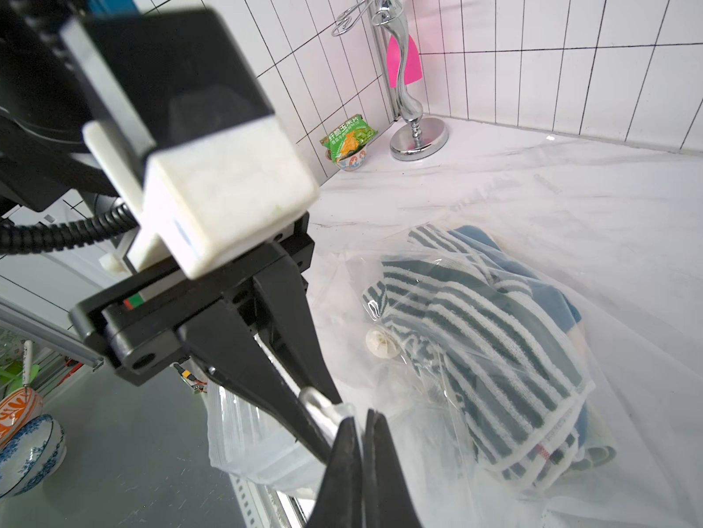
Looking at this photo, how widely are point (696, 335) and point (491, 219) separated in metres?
0.288

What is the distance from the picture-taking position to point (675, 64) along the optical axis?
1.375 ft

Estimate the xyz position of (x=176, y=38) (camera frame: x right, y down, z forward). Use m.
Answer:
(-0.036, -0.044, 0.063)

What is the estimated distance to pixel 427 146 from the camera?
0.716 meters

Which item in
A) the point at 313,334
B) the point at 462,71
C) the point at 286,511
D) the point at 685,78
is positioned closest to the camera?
the point at 313,334

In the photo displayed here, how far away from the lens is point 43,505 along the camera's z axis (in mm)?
504

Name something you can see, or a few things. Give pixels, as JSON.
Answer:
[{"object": "striped towel", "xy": [490, 329]}]

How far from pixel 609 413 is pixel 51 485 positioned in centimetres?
84.3

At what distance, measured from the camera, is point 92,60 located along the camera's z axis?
5.8 cm

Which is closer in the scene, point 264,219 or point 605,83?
point 264,219

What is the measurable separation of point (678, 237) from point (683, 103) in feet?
0.691

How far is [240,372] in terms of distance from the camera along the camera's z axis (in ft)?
0.390

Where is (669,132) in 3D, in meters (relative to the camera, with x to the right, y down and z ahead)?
(0.526, -0.201, 0.465)

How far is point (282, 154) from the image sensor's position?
0.069 meters

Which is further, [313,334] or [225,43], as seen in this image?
[313,334]

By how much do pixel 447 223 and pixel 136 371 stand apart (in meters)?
0.529

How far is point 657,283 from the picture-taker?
0.361 meters

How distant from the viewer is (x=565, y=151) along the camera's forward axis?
56.1 centimetres
